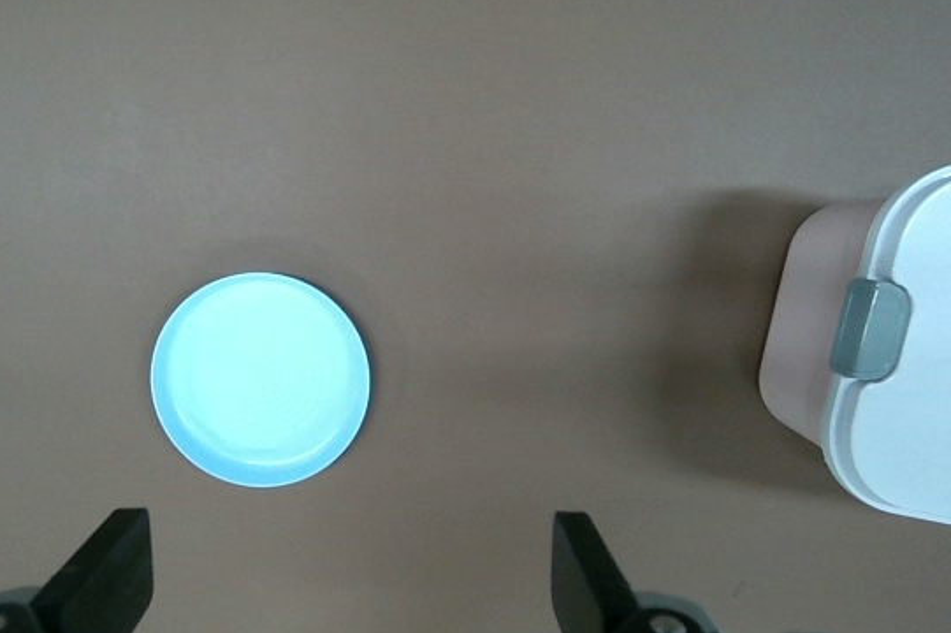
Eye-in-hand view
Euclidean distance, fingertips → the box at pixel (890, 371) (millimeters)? Close to 434 mm.
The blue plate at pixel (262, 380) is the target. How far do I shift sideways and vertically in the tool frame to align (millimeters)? It's 105 mm to the left and 52 mm down in the gripper's frame.
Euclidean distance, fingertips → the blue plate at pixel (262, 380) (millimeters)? Close to 443 mm.
